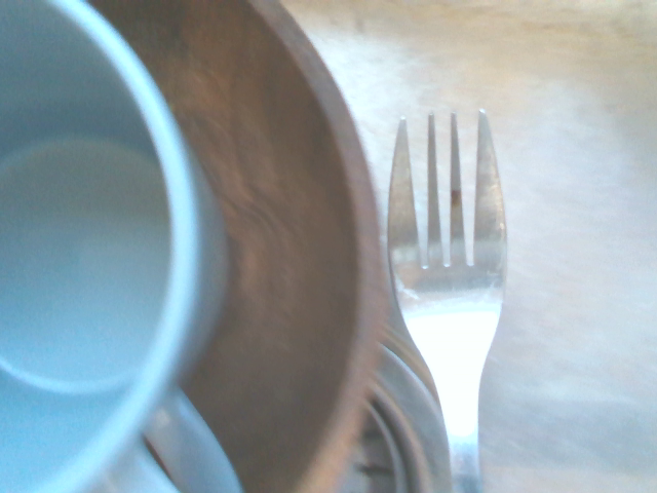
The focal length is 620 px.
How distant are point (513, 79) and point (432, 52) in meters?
0.030

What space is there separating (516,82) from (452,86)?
0.022 m

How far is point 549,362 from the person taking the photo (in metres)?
0.205

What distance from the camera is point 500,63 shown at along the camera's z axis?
0.220m

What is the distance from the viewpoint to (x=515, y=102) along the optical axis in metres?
0.217

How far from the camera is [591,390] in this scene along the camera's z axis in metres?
0.204

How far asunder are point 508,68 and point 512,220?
5.4 cm

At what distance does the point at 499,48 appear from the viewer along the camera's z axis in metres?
0.220

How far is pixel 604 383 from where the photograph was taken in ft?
0.669

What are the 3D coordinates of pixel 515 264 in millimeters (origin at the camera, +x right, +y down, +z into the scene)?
(62, 8, 210)

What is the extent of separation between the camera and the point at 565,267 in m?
0.209

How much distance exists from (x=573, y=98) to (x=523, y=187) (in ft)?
0.119

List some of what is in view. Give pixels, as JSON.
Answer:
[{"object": "pale blue cup", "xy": [83, 258]}, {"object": "fork", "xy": [449, 309]}, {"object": "brown wooden bowl", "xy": [299, 258]}]

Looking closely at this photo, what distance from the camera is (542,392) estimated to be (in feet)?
0.669

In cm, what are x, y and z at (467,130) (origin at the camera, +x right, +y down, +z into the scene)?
(4.8, -3.8, 21.6)
